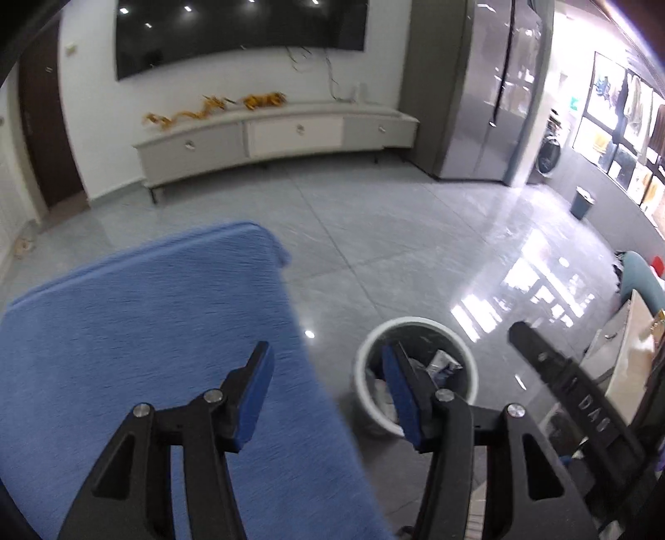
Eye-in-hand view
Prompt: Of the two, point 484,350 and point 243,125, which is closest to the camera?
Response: point 484,350

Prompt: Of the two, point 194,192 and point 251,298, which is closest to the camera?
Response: point 251,298

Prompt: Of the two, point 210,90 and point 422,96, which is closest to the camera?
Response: point 210,90

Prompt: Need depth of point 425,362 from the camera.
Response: 55.3 cm

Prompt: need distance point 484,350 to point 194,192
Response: 164.7 cm

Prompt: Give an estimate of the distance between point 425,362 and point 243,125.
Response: 139.8 cm

